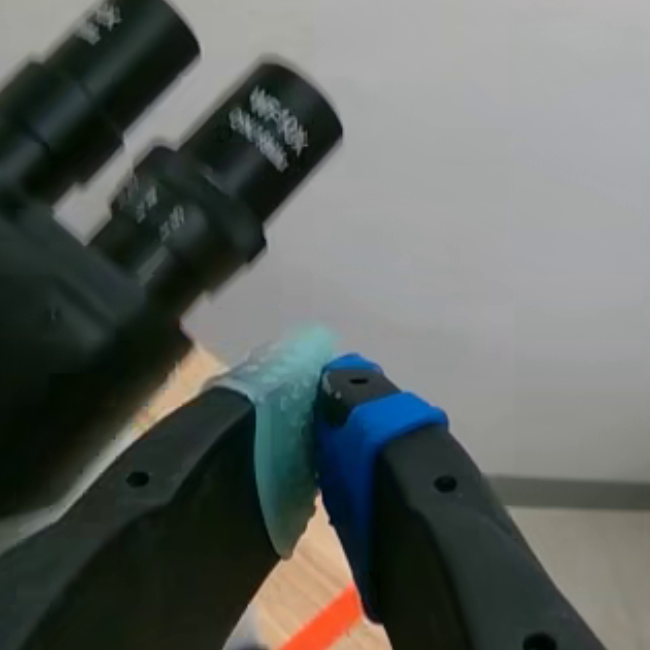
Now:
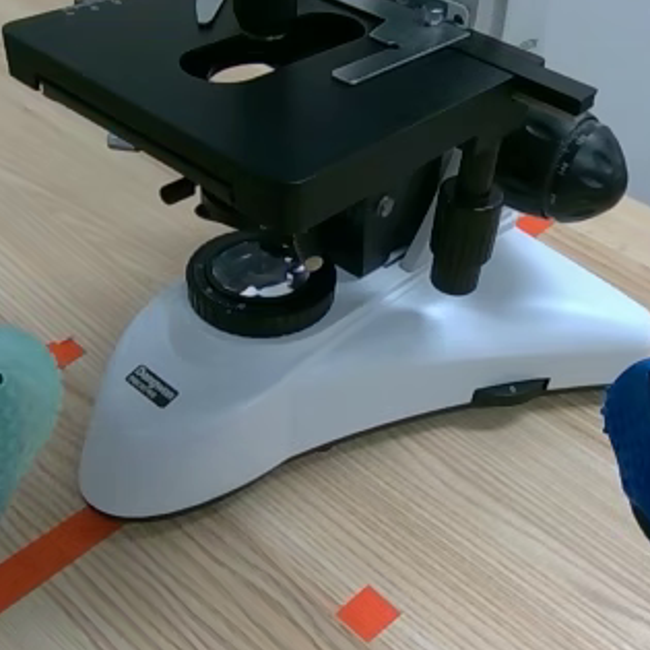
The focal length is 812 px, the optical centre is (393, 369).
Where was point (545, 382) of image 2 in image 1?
out of view
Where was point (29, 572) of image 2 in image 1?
out of view
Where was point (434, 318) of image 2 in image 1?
out of view
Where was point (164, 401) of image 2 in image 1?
out of view
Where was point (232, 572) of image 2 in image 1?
out of view
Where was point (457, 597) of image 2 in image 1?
out of view
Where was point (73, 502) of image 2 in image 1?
out of view
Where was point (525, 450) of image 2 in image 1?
out of view
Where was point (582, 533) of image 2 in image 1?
out of view
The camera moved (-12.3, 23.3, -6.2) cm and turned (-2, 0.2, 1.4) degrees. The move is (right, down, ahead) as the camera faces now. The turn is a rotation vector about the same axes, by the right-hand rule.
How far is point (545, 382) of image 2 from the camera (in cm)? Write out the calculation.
In image 1: out of view, so can't triangulate
Depth by eye: about 41.4 cm
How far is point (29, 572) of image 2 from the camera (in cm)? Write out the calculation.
In image 1: out of view, so can't triangulate
Depth by eye: about 32.5 cm
